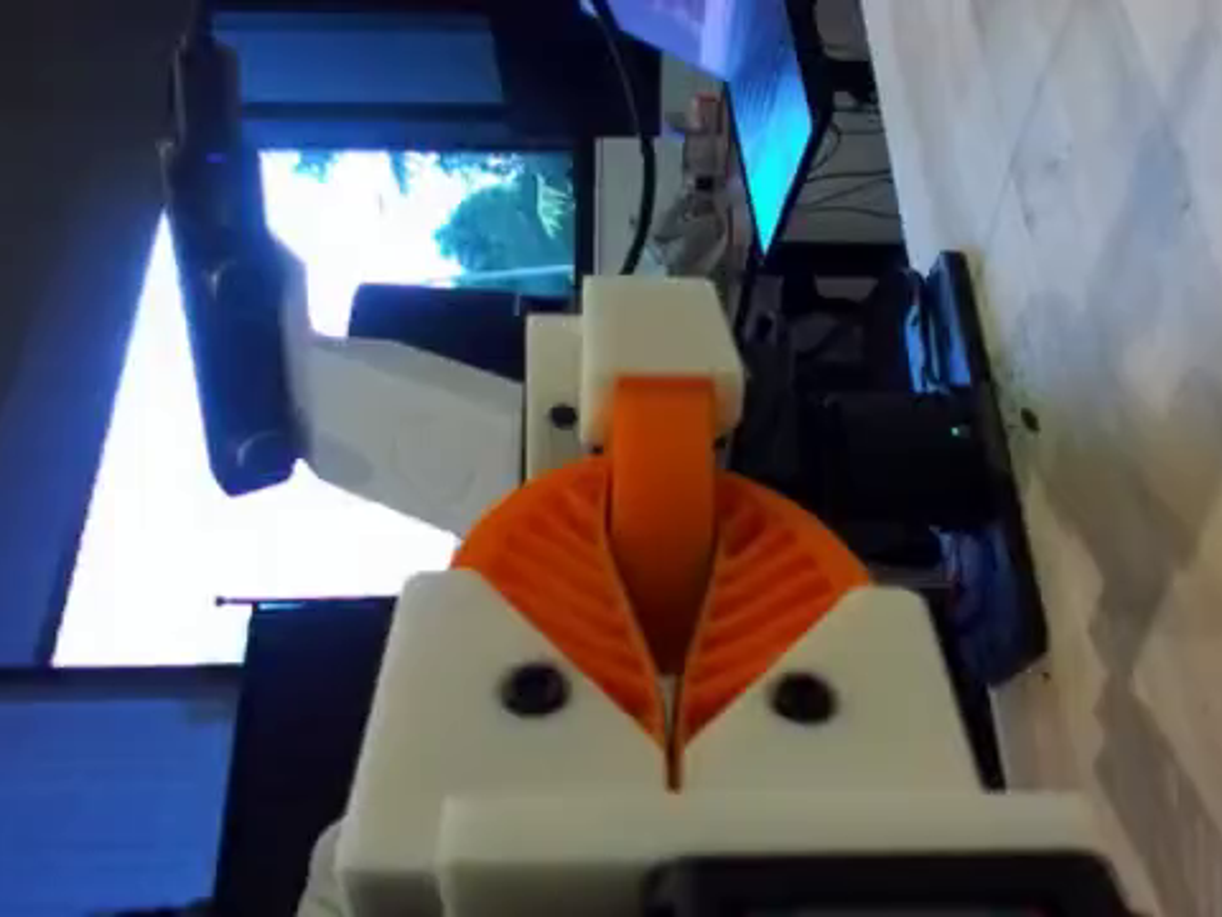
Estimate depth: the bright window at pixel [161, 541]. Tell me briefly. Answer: Around 2523mm.
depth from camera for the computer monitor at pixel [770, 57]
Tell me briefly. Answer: I'd estimate 938mm.
